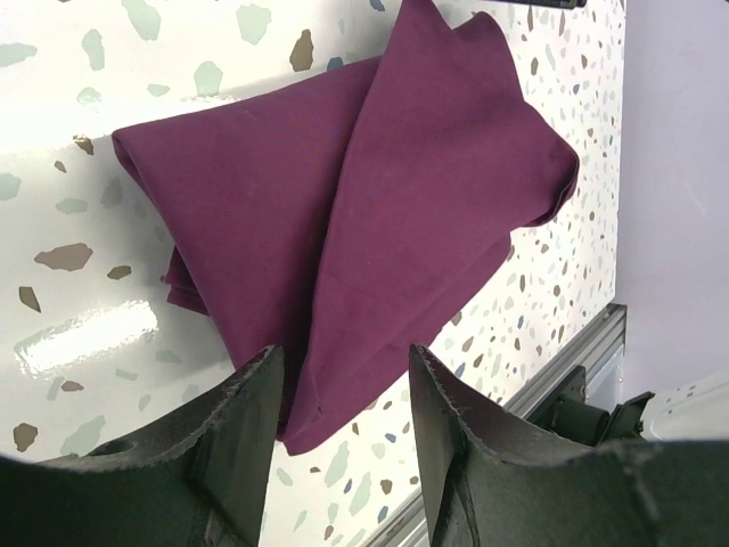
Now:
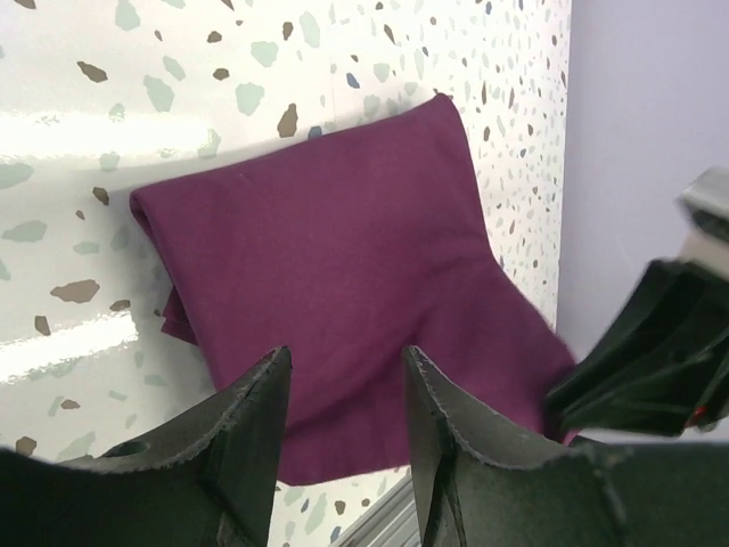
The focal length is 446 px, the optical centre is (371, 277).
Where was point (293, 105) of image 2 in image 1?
[307, 32]
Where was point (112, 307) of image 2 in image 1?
[109, 274]
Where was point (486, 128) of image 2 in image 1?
[534, 59]
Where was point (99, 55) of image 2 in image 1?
out of view
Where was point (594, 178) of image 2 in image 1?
[658, 115]
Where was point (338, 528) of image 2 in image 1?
[386, 508]
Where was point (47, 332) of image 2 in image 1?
[36, 305]
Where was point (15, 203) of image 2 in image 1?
out of view
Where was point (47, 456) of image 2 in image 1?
[49, 445]
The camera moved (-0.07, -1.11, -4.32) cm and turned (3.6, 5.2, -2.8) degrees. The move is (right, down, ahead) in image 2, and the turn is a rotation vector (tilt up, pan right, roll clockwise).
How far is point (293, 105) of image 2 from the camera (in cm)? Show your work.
In image 1: (307, 32)
Lens distortion: small
Without the rotation = (307, 32) rotated by (-3.6, -5.2, 2.8) degrees = (279, 60)
Shift in y = 60 - 105 = -45 px
Pixels from centre = 60 - 277 = -217 px
Depth = (focal length * move down - pixels from centre * move ahead) / shift = (446 * (-1.11) - (-217) * (-4.32)) / (-45) = (-495.06 - 937.44) / (-45) = -1432.5 / (-45) = 31.8 cm
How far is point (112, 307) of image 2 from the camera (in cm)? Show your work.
In image 1: (109, 274)
Lens distortion: small
Without the rotation = (109, 274) rotated by (-3.6, -5.2, 2.8) degrees = (51, 288)
Shift in x = 51 - 112 = -61 px
Pixels from centre = 51 - 371 = -320 px
Depth = (focal length * move right - pixels from centre * move ahead) / shift = (446 * (-0.07) - (-320) * (-4.32)) / (-61) = (-31.22 - 1382.4) / (-61) = -1413.62 / (-61) = 23.2 cm
